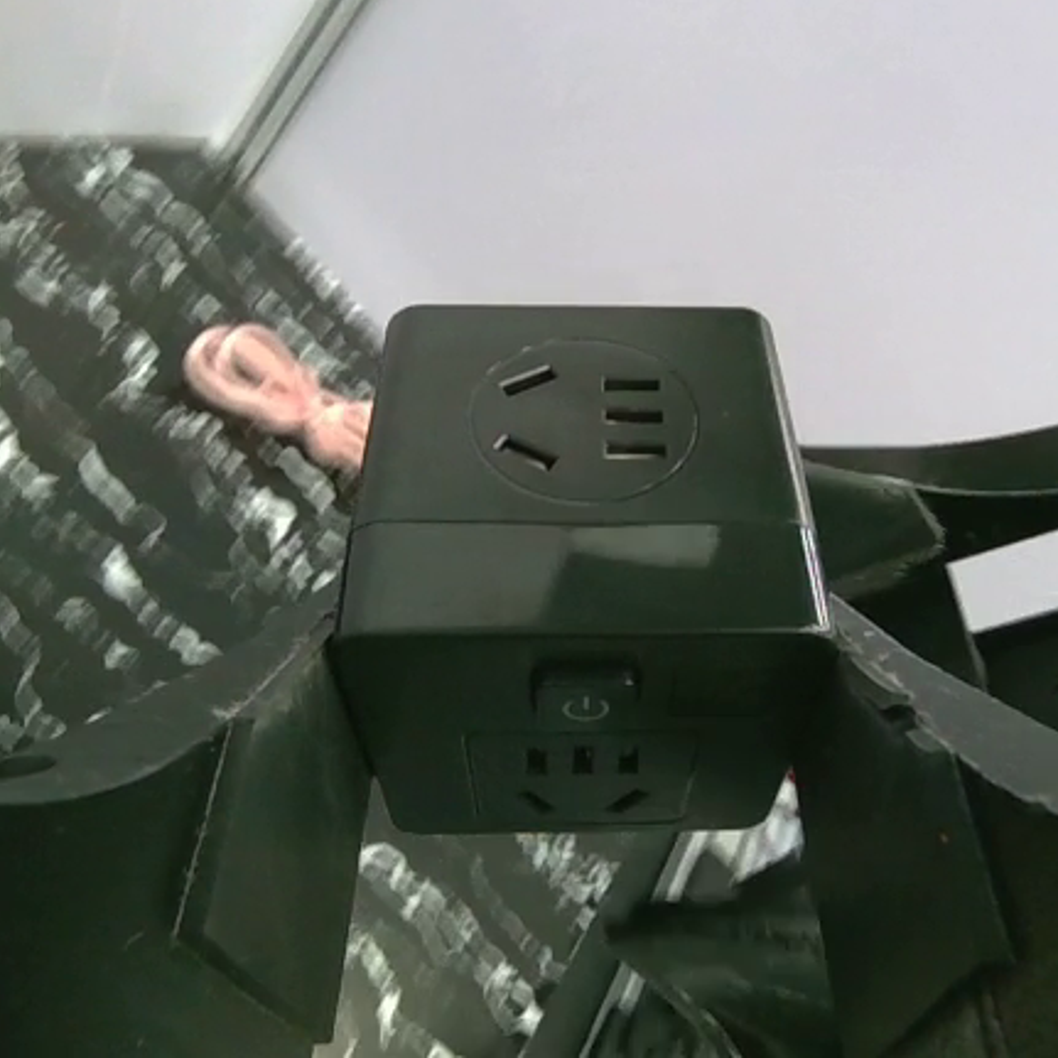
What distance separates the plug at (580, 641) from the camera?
About 4.3 inches

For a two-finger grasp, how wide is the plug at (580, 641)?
About 2.2 inches

